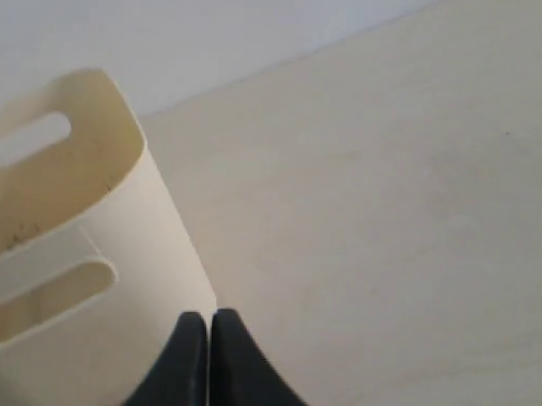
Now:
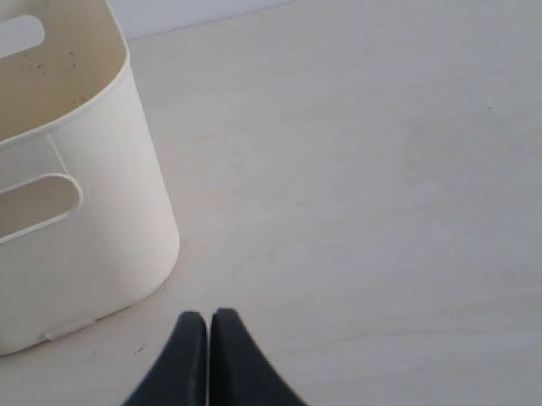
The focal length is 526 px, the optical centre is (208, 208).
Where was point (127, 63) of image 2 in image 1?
[146, 149]
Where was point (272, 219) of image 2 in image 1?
[300, 274]
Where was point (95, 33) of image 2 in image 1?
[115, 120]
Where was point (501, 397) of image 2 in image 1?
out of view
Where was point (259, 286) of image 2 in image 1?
[295, 343]
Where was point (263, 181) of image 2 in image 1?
[288, 237]
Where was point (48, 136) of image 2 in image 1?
[80, 226]
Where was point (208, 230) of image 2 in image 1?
[240, 291]
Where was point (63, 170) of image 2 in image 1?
[97, 253]
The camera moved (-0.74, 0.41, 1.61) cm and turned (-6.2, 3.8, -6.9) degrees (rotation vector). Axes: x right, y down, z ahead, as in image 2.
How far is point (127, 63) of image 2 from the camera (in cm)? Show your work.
In image 1: (146, 149)
Lens distortion: small
Corrected for the turn = (146, 149) rotated by (6.2, -3.8, 6.9) degrees = (120, 80)
Parallax in y = 80 - 63 = 17 px
Pixels from centre = 80 - 208 = -128 px
Depth = (focal length * move down - pixels from centre * move ahead) / parallax = (526 * 0.41 - (-128) * 1.61) / 17 = (215.66 - (-206.08)) / 17 = 421.74 / 17 = 24.8 cm
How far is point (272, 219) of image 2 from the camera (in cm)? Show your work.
In image 1: (300, 274)
Lens distortion: small
Corrected for the turn = (300, 274) rotated by (6.2, -3.8, 6.9) degrees = (259, 225)
Parallax in x = 259 - 272 = -13 px
Pixels from centre = 259 - 208 = 51 px
Depth = (focal length * move right - pixels from centre * move ahead) / parallax = (526 * (-0.74) - 51 * 1.61) / (-13) = (-389.24 - 82.11) / (-13) = -471.35 / (-13) = 36.3 cm
